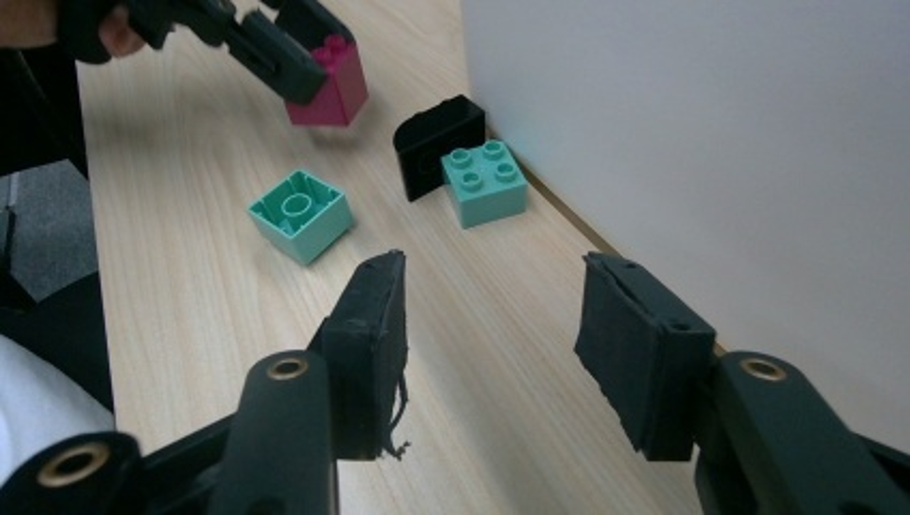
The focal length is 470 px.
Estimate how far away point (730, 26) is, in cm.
10.1
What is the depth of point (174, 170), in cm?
26.0
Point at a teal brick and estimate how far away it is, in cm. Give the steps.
Position in the image: (301, 217)
Edges: (277, 185), (330, 244)
Span in the image = √((330 − 277)² + (244 − 185)²) = 79 px
Actual span ≈ 3.7 cm
Depth = focal length × actual span ÷ span in the image = 470 × 3.7 ÷ 79 = 22.0 cm
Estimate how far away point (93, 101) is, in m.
0.311
